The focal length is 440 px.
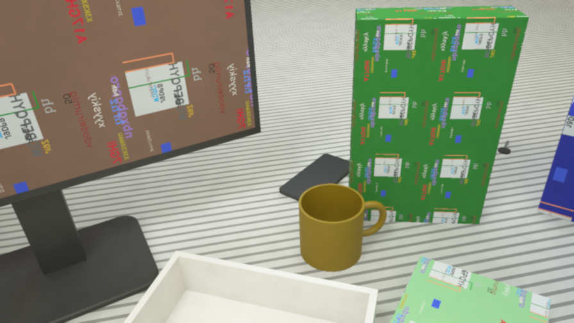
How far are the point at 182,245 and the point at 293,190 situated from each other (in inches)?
8.00

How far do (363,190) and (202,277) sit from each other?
261mm

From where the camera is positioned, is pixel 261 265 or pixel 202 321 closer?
pixel 202 321

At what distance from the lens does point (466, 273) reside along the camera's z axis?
52.6cm

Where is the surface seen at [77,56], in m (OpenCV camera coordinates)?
(-0.231, -0.116, 0.484)

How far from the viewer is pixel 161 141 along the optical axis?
0.578m

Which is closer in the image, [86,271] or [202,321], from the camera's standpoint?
[202,321]

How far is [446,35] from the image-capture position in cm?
52.0

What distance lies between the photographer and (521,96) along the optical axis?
3.432ft

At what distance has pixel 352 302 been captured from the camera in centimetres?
49.2

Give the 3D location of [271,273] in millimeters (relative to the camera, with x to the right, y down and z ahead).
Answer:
(-17, 129, 508)

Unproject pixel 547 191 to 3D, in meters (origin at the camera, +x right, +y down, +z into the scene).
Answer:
(0.389, 0.045, 0.656)

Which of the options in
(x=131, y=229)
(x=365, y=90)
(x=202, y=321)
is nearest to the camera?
(x=202, y=321)

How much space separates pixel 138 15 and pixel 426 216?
1.578 ft

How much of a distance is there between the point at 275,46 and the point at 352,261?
1.022 m

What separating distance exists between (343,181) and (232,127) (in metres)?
0.246

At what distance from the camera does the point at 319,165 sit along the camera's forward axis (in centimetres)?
80.6

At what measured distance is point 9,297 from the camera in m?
0.561

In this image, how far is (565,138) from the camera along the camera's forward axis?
1.998 ft

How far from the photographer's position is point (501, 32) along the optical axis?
0.512 meters

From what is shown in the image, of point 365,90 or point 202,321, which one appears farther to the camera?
point 365,90

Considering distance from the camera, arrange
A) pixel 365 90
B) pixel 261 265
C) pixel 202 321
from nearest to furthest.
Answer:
pixel 202 321 < pixel 365 90 < pixel 261 265

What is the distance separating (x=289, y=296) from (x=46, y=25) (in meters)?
0.397
